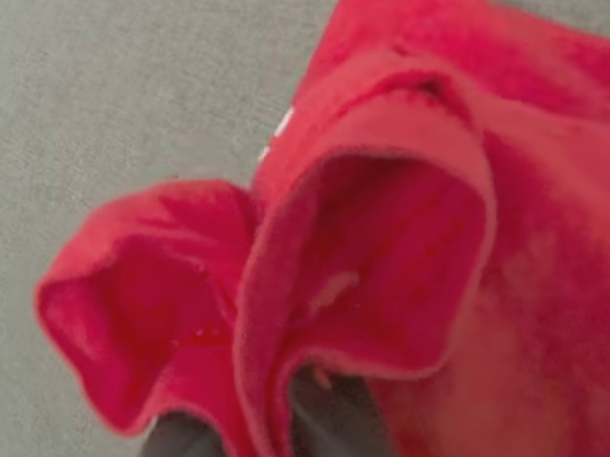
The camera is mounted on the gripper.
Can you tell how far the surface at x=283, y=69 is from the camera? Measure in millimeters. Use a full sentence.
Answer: From where the picture was taken, the surface at x=283, y=69 is about 229 mm away.
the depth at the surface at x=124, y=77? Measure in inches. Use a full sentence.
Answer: The distance from the camera to the surface at x=124, y=77 is 10.9 in.
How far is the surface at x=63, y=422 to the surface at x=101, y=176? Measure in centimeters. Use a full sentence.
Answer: The distance from the surface at x=63, y=422 to the surface at x=101, y=176 is 10.3 cm.
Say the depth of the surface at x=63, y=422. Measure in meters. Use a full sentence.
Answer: The distance between the lens and the surface at x=63, y=422 is 0.272 m.
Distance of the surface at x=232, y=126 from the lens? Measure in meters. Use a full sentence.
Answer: The surface at x=232, y=126 sits 0.237 m from the camera.
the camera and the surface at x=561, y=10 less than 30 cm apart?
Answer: yes
